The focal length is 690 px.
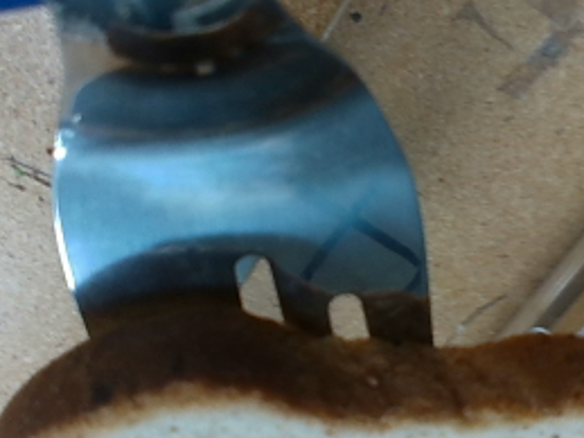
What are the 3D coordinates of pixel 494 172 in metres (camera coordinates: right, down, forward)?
(0.089, -0.020, 0.298)

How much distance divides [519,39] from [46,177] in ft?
0.65

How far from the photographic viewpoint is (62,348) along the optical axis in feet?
1.05

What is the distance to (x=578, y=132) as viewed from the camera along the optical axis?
292 millimetres

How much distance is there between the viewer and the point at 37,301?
309 mm

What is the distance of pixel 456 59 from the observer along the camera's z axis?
0.27 metres

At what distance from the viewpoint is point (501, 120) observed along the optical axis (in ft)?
0.94

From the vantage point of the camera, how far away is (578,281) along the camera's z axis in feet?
1.01

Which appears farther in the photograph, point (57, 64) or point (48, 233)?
point (48, 233)

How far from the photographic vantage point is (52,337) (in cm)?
31.8

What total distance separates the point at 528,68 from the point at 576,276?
0.325ft

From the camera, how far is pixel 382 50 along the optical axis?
26.9 cm

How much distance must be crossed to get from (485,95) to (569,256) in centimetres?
9.2

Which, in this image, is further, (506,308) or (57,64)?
(506,308)

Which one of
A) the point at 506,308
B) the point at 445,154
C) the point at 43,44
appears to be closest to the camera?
the point at 43,44

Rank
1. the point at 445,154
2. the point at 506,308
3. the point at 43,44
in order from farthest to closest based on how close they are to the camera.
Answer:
1. the point at 506,308
2. the point at 445,154
3. the point at 43,44

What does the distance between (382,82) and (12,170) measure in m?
0.15

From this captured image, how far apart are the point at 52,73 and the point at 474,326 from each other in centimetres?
22.0

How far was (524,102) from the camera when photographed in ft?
0.93

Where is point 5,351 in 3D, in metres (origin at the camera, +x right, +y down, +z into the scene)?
(-0.128, 0.059, 0.319)

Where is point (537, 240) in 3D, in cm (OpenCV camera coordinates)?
(11.4, 1.0, 31.5)

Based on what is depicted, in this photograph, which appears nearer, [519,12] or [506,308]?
[519,12]
